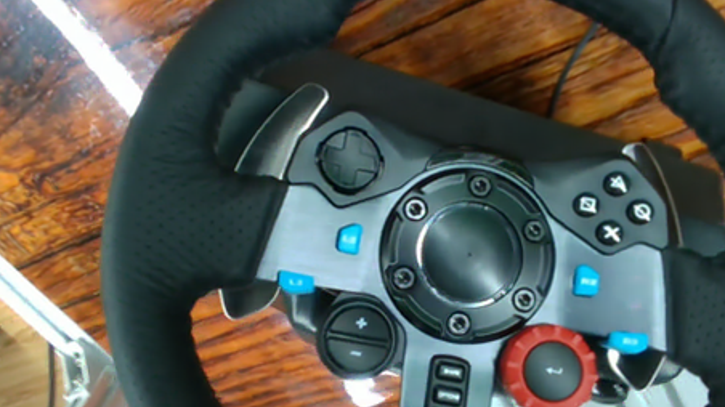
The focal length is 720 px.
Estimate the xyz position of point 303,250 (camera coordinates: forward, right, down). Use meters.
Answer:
(0.279, -0.023, 0.018)

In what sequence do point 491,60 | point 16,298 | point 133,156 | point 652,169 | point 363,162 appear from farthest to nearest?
1. point 16,298
2. point 491,60
3. point 652,169
4. point 363,162
5. point 133,156

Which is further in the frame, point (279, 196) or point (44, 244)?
point (44, 244)

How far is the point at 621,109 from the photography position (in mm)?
413

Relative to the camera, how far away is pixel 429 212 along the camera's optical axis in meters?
0.29

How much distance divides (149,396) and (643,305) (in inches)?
7.38

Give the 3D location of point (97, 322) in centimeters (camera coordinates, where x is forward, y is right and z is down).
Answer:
(61.5, -22.6, 10.2)

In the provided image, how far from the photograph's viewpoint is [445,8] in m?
0.40

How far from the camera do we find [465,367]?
27.7cm

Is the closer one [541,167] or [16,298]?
[541,167]

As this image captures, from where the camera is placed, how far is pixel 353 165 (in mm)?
287

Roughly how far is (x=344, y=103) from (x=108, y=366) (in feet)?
1.33

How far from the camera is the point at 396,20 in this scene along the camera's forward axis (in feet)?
1.33

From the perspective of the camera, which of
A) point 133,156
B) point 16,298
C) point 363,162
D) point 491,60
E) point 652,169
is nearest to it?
point 133,156

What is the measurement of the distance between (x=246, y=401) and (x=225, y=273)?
408 mm

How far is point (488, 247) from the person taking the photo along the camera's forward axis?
11.24 inches

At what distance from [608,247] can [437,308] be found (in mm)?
72

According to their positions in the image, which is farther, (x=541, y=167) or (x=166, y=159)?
(x=541, y=167)

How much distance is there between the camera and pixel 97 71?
462 millimetres

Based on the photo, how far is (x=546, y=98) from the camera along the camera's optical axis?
1.368 feet

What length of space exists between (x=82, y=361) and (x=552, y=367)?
48.8 cm

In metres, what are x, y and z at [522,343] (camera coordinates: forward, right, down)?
(0.273, 0.061, 0.053)
